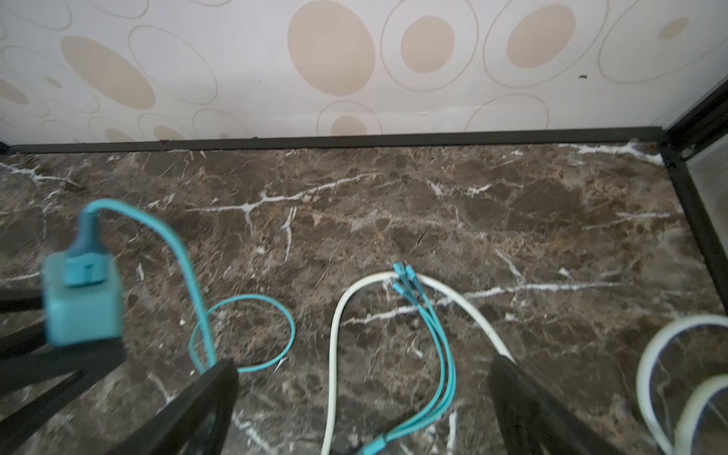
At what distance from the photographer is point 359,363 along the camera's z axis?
0.254 meters

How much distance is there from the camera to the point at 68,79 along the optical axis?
0.382 metres

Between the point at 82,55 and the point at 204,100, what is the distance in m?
0.149

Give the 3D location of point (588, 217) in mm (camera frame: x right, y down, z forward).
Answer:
(240, -7, 272)

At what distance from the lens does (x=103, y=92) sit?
39.5cm

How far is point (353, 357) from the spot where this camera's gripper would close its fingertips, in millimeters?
179

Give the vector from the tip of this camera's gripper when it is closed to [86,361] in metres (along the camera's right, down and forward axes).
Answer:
(-0.139, 0.014, 0.034)

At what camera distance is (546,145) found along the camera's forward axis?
1.031 ft

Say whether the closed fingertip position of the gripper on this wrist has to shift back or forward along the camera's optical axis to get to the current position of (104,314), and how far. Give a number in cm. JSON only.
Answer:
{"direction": "forward", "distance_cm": 3.5}

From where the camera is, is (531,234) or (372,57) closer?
(531,234)

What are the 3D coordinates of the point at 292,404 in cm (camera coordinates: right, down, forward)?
(-7.0, 16.5, 25.0)

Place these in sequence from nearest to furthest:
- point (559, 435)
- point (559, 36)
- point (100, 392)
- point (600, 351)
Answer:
1. point (559, 435)
2. point (600, 351)
3. point (559, 36)
4. point (100, 392)

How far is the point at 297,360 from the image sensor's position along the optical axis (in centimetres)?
26.5

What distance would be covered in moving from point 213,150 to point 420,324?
39.6cm

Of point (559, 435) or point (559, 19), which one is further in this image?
point (559, 19)

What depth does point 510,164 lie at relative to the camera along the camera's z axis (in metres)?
0.312

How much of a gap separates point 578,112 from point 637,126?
0.257ft

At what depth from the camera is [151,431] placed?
62 mm

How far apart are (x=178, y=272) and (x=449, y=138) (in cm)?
39.9

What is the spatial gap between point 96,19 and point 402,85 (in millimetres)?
372

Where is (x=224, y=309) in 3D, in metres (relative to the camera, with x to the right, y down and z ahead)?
(-0.164, 0.094, 0.300)

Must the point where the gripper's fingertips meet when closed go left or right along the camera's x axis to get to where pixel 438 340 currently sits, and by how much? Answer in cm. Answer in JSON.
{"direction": "right", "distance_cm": 7.3}

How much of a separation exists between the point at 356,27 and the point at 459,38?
0.110 metres

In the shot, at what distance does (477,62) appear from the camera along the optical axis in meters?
0.288

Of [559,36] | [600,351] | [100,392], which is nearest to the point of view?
[600,351]

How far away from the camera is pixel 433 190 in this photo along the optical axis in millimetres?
316
